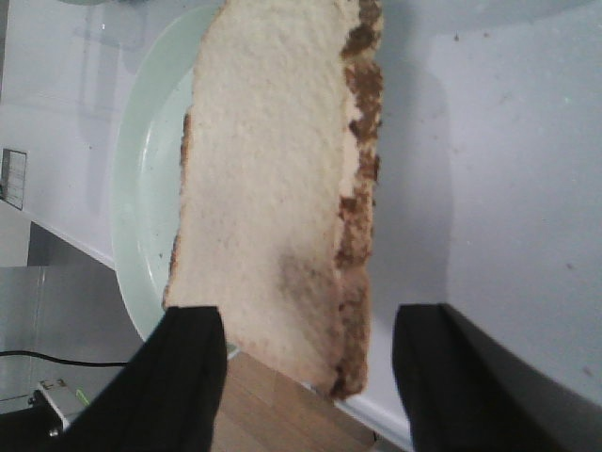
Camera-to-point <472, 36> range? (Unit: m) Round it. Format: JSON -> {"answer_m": 0.16}
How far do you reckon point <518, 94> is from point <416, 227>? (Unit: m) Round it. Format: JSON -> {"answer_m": 0.05}
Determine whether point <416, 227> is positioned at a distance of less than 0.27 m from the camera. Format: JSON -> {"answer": true}
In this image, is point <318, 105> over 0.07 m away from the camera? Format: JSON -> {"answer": true}
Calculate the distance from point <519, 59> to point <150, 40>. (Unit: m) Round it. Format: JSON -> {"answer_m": 0.26}
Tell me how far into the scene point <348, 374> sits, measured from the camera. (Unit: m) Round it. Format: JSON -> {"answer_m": 0.14}
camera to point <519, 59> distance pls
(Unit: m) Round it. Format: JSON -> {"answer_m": 0.15}
